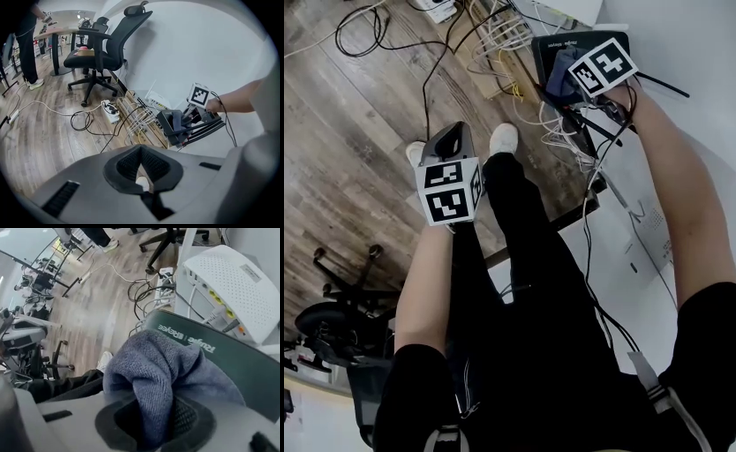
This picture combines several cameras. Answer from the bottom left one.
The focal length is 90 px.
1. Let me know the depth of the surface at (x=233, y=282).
8.5 cm
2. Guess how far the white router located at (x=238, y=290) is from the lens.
8.2 cm
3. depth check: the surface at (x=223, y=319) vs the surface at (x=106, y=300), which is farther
the surface at (x=106, y=300)
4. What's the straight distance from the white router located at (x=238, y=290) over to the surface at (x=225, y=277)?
3.0 cm
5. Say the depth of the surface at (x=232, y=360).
7.3 cm
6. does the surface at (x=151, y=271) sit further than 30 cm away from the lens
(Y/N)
Y
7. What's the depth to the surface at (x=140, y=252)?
80.6 cm
